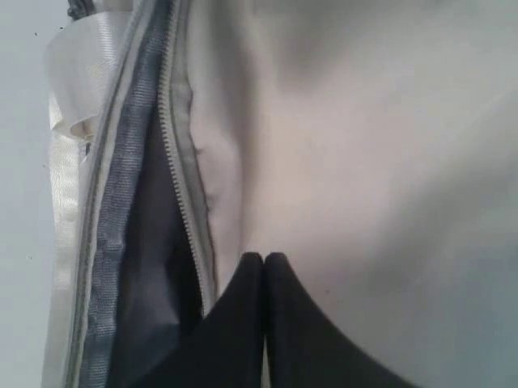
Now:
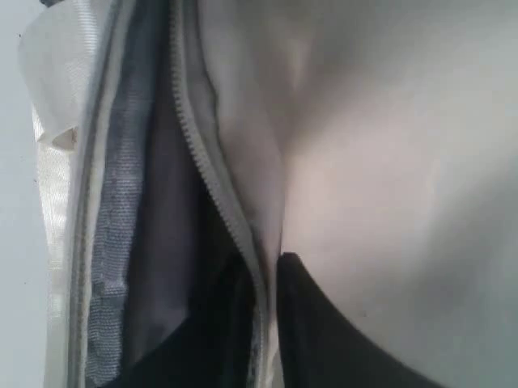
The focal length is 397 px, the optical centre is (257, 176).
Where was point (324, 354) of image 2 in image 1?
on the gripper
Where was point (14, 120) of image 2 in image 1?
[26, 110]
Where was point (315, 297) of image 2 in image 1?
on the gripper
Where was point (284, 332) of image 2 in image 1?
on the gripper
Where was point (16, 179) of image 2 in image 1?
[26, 164]
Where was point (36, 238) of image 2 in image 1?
[42, 219]
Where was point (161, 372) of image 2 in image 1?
on the gripper
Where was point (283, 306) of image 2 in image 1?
on the gripper
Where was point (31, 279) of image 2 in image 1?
[36, 255]
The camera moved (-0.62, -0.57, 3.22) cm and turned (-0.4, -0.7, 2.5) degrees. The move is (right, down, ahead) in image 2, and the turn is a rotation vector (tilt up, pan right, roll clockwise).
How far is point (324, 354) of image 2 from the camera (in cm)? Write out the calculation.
Same point in image 1: it moves with the camera, so can't triangulate
Depth by eye ≈ 6.8 cm
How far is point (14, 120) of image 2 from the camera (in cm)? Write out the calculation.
Same point in image 1: (26, 110)
Lens distortion: small
With the camera's turn undone = (26, 110) rotated by (0.4, 0.7, -2.5) degrees = (30, 118)
Shift in x = 30 − 14 = 16 px
Pixels from centre = 30 − 257 = -227 px
Depth = (focal length × move right − pixels from centre × move ahead) / shift = (397 × (-0.62) − (-227) × 3.22) / 16 = (-246.14 − (-730.94)) / 16 = 484.8 / 16 = 30.3 cm
